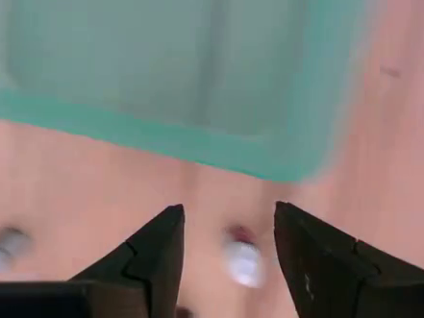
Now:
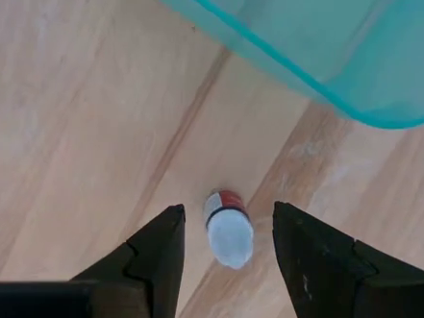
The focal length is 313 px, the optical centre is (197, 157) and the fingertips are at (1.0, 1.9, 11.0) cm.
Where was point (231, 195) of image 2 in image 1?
[237, 230]
